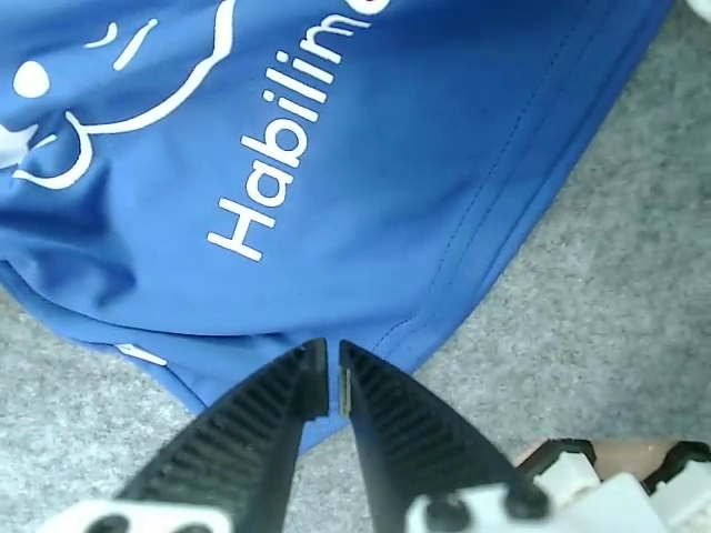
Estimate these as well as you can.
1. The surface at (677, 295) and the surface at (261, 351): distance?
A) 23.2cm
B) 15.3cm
B
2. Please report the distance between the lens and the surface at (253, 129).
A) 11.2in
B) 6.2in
B
